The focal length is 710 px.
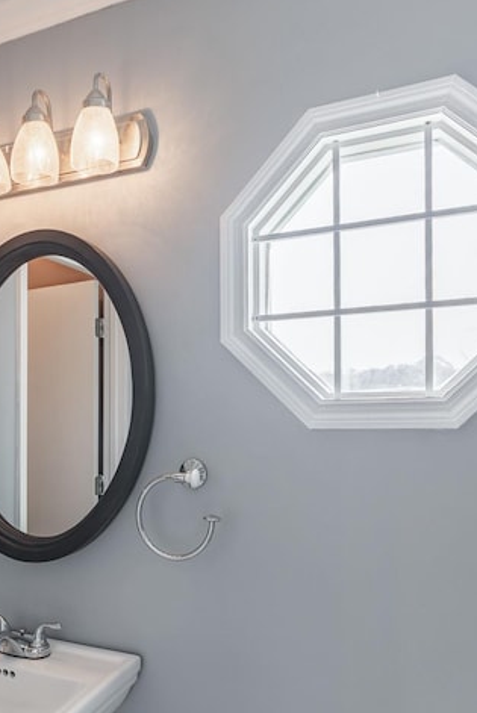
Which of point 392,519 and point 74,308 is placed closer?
point 392,519

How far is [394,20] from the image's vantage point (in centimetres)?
141

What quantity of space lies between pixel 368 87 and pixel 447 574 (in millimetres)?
906

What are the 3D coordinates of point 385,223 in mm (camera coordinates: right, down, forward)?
(266, -242, 1399)

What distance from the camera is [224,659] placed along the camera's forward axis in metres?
1.42

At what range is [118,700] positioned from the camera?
1.43 metres

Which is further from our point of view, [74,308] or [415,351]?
[74,308]

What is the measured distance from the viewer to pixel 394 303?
1383mm

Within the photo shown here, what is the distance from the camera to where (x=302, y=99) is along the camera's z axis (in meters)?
1.46

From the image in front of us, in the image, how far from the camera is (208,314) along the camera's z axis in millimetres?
1496

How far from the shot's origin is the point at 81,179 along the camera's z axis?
5.36 ft

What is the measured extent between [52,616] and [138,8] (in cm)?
139

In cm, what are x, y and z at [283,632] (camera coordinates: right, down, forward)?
(9, 55, 139)

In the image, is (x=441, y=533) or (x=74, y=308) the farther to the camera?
(x=74, y=308)

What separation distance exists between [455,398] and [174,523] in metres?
0.61

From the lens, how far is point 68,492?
1575 millimetres

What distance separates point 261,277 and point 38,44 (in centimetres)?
82

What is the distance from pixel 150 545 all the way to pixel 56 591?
309 mm

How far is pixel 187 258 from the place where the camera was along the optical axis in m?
1.53

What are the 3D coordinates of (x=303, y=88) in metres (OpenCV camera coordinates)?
(0.12, -0.51, 1.46)

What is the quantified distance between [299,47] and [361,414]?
725mm
